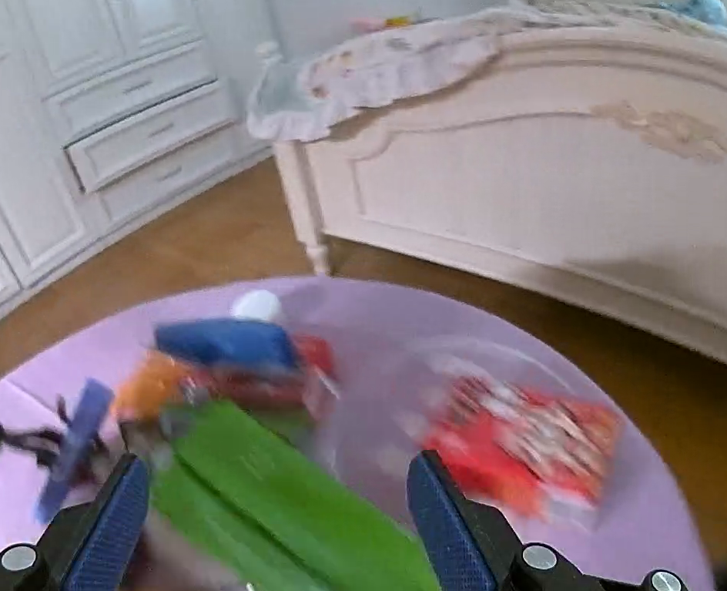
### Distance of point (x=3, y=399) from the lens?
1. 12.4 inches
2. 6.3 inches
1

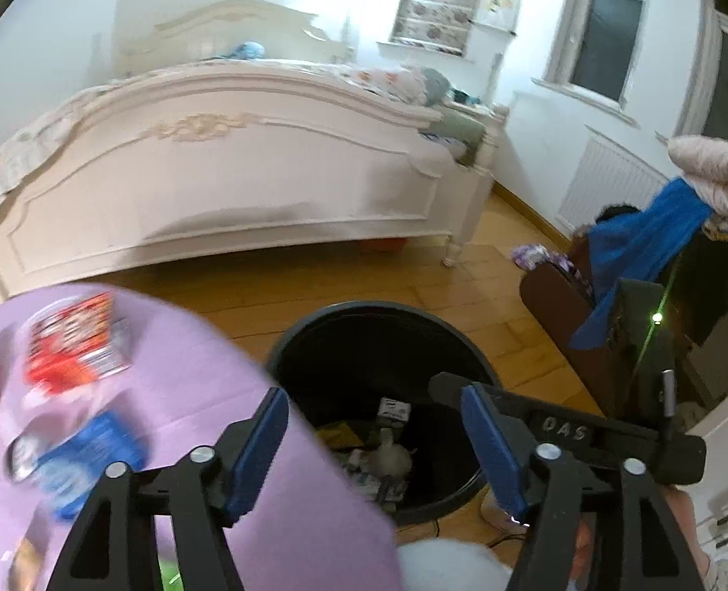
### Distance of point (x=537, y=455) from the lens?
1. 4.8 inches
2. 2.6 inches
2

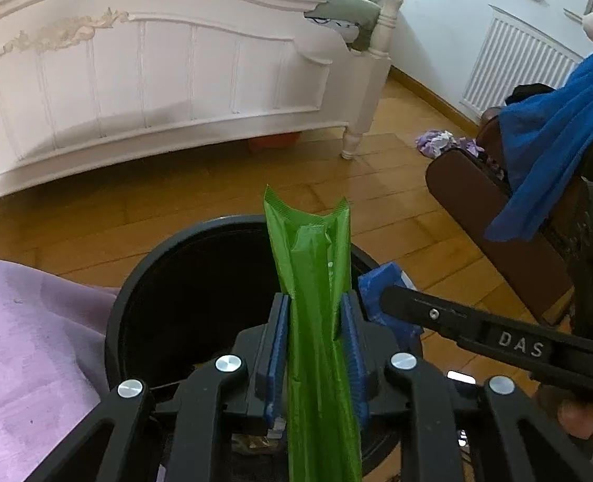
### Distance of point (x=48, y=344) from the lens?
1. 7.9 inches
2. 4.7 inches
2

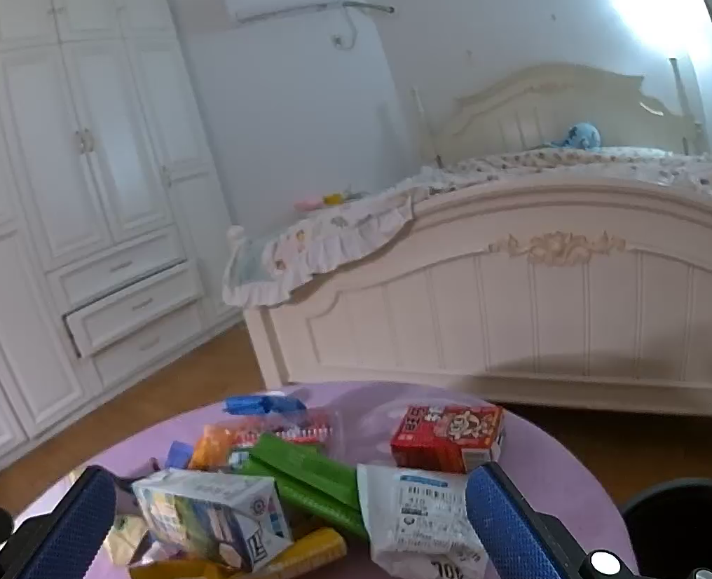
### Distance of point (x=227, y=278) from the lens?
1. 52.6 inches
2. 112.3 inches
1

